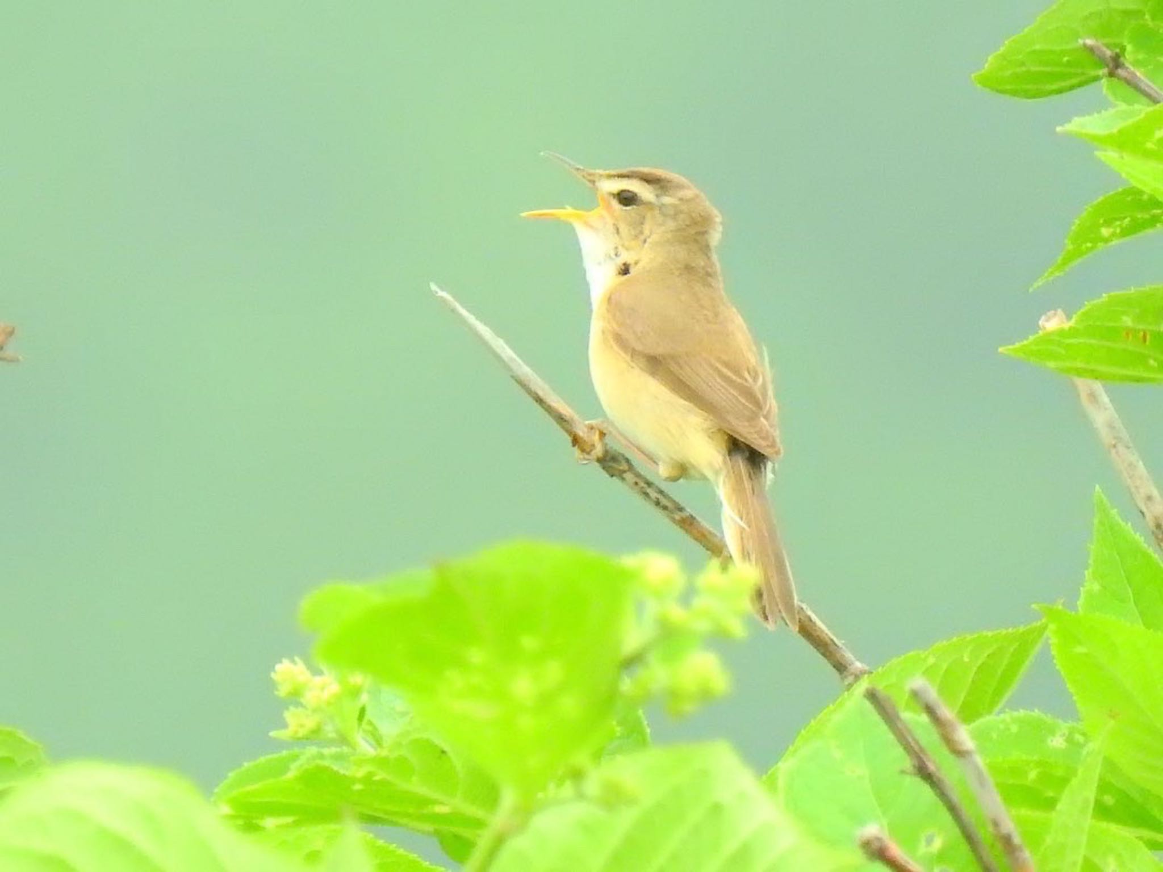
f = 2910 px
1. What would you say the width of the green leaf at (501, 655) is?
I'd estimate 59 millimeters.
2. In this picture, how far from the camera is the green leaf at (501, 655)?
It's 572 millimeters away.
